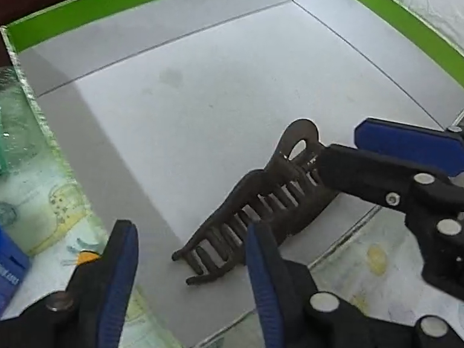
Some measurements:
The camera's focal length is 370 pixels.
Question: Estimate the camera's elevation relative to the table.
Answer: 7 inches

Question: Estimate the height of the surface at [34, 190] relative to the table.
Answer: 0 inches

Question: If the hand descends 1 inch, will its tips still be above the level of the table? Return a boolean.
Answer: True

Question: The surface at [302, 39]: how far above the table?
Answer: 0 inches

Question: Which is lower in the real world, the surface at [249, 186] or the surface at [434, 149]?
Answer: The surface at [249, 186]

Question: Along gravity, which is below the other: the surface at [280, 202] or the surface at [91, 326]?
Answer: The surface at [280, 202]

